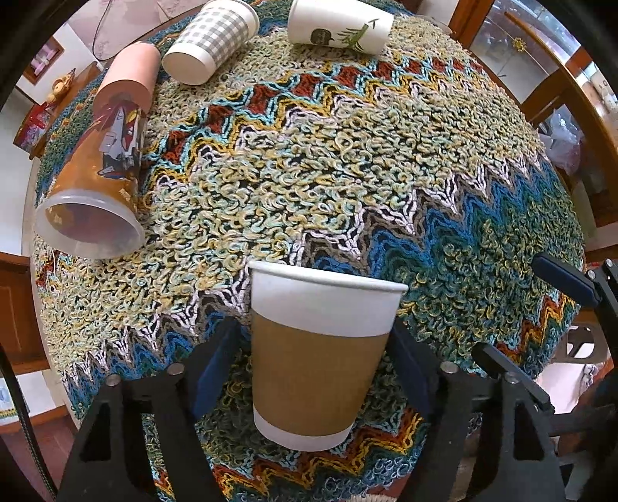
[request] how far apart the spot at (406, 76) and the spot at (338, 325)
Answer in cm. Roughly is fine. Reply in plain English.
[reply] The straight-line distance between the spot at (406, 76) and the spot at (338, 325) is 23 centimetres.
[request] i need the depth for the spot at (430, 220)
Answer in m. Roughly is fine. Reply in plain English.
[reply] The camera sees the spot at (430, 220) at a depth of 0.15 metres.
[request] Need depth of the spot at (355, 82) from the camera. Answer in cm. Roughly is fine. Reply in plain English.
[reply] Looking through the camera, the spot at (355, 82) is about 16 centimetres away.
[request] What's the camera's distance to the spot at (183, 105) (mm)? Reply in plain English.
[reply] In this image, the depth of the spot at (183, 105) is roughly 165 millimetres.
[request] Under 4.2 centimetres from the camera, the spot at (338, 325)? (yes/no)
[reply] no
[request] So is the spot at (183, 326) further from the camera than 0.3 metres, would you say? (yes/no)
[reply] no
